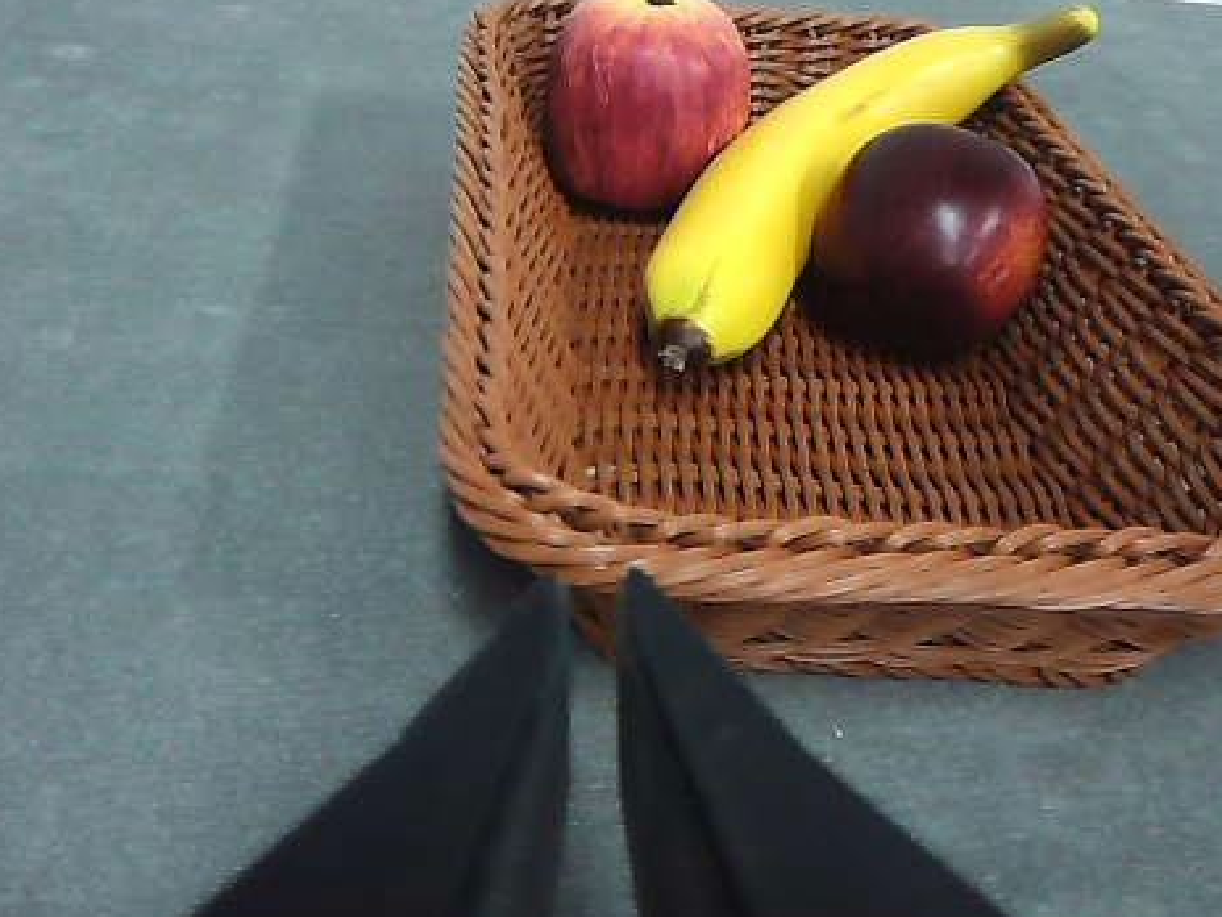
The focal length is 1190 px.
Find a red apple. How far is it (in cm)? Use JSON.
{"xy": [646, 101], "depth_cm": 38.1}
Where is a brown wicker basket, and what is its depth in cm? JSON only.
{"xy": [1081, 496], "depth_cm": 30.9}
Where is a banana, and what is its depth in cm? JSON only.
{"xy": [722, 267], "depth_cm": 32.5}
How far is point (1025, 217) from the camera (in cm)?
33.1
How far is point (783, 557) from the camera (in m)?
0.21
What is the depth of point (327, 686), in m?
0.25
